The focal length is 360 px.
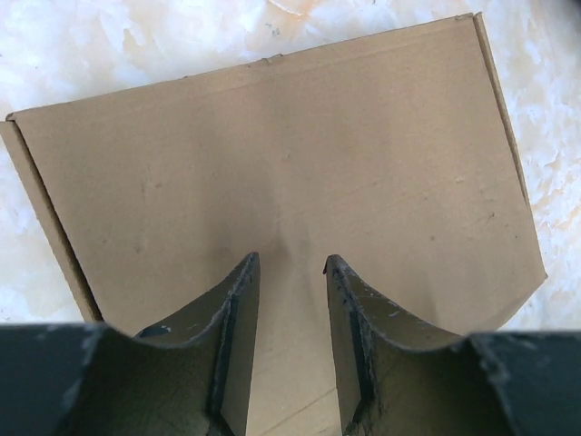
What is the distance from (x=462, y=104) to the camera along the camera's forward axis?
22.2 centimetres

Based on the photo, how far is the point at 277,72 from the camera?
0.172 m

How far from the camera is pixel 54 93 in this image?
0.624ft

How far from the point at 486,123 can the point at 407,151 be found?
72mm

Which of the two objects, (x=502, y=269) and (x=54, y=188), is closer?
(x=54, y=188)

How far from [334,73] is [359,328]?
0.146 meters

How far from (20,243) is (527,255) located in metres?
0.317

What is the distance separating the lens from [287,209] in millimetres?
172

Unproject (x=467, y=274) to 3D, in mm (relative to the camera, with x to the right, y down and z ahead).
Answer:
(108, 35, 222)

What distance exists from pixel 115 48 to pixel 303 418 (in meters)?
0.225

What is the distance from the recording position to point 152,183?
14.6cm

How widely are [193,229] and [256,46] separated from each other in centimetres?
14.3

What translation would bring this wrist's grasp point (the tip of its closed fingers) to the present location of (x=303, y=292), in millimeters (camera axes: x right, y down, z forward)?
(3, 17, 25)

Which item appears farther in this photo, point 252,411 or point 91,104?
point 252,411

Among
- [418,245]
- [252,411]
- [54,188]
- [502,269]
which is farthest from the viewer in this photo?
[502,269]

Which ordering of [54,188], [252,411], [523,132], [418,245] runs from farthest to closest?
1. [523,132]
2. [418,245]
3. [252,411]
4. [54,188]

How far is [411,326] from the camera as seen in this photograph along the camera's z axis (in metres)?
0.078

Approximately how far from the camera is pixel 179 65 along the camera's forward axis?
0.214 m

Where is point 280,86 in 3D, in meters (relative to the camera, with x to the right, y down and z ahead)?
(-0.007, -0.064, 0.172)

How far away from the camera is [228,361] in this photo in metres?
0.081

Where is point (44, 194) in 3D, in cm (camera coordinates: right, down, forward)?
(-9.6, -0.9, 13.4)

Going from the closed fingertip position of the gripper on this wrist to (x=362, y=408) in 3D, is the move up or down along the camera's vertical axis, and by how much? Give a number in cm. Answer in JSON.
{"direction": "down", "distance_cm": 2.1}

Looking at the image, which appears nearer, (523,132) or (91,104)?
(91,104)

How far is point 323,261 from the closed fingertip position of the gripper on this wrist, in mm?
33

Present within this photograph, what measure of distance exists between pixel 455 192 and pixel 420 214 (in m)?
0.031

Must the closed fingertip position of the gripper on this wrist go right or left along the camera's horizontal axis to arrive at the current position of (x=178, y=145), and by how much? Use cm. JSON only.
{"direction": "left", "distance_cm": 5.1}

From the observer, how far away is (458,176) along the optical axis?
0.722ft
